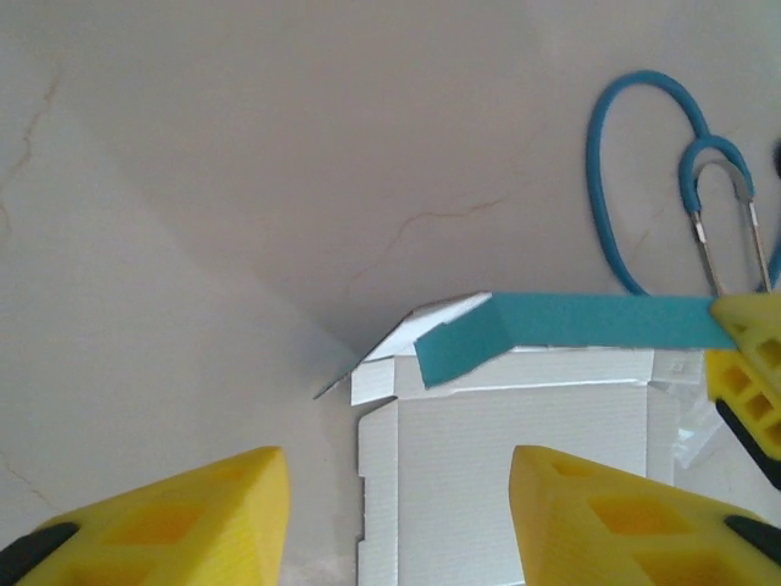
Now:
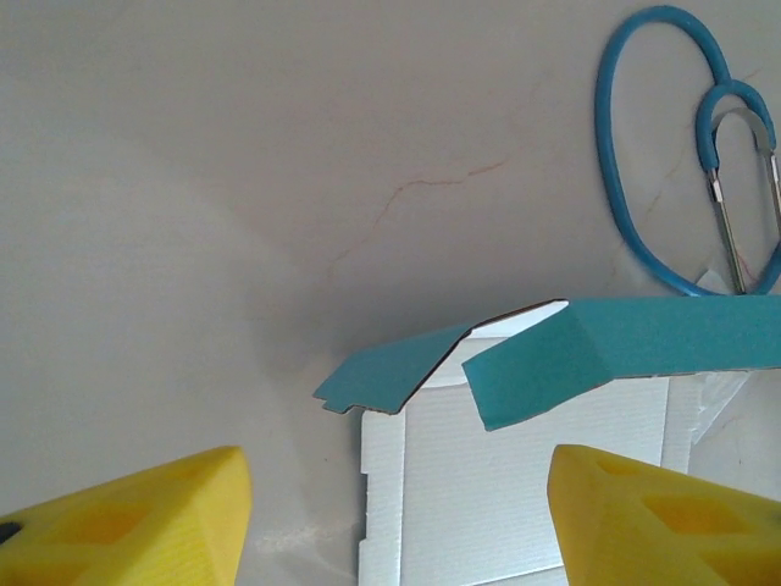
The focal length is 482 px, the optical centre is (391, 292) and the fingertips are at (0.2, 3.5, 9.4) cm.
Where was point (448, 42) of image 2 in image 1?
[455, 98]
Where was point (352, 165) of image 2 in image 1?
[369, 198]
